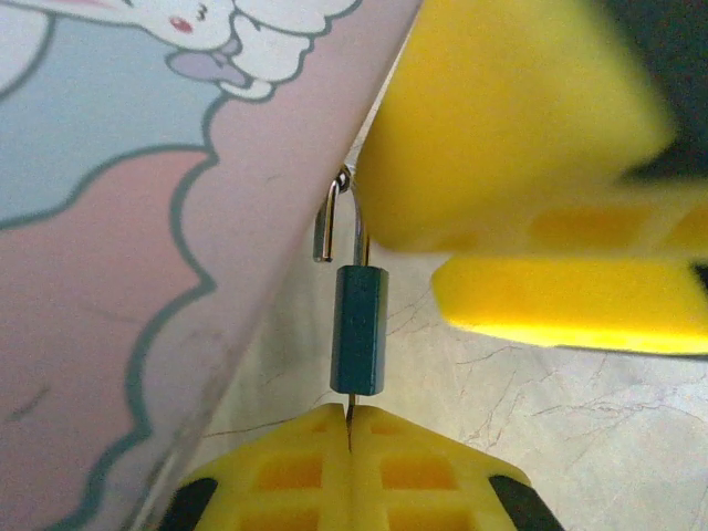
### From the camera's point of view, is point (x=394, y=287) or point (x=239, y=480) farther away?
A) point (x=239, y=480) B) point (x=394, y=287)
B) point (x=394, y=287)

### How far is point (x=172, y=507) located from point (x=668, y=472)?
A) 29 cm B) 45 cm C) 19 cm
C) 19 cm

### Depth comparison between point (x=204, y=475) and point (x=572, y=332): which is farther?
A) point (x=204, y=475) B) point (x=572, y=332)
B) point (x=572, y=332)

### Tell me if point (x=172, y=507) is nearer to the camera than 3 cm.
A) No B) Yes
A) No

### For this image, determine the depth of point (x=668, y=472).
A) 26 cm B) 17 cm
B) 17 cm

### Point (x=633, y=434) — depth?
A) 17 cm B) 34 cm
A) 17 cm

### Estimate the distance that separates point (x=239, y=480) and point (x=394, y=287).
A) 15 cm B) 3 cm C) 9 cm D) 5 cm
C) 9 cm

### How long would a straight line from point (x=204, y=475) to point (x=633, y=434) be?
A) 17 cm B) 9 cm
A) 17 cm

